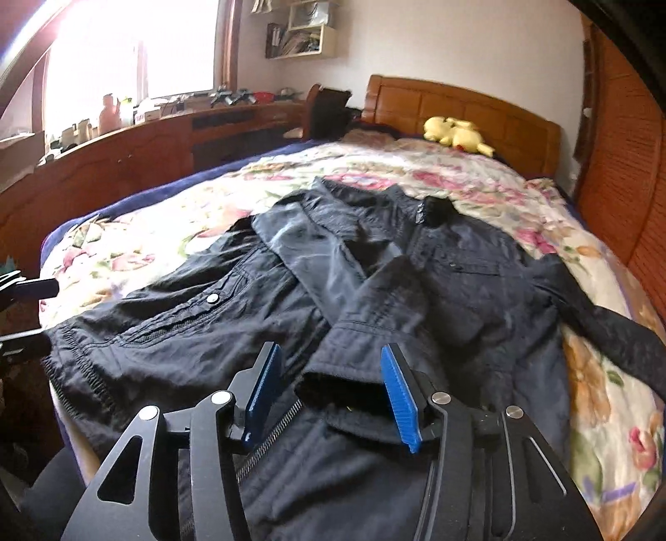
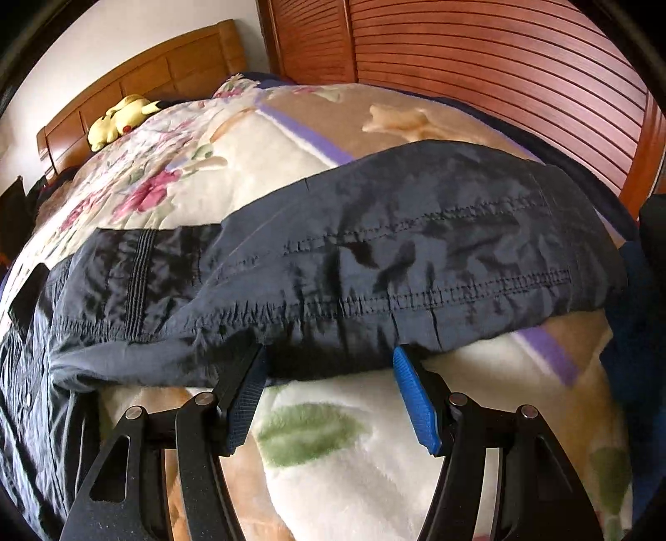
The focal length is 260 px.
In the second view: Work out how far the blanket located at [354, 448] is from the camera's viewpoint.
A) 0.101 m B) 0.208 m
A) 0.101 m
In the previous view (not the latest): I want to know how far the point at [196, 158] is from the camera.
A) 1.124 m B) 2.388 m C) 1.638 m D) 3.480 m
A) 1.124 m
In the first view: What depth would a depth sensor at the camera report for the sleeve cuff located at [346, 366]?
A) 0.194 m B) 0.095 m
A) 0.194 m
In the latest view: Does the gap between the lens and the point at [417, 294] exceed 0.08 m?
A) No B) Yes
B) Yes
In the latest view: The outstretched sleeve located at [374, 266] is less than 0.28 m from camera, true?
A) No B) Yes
B) Yes
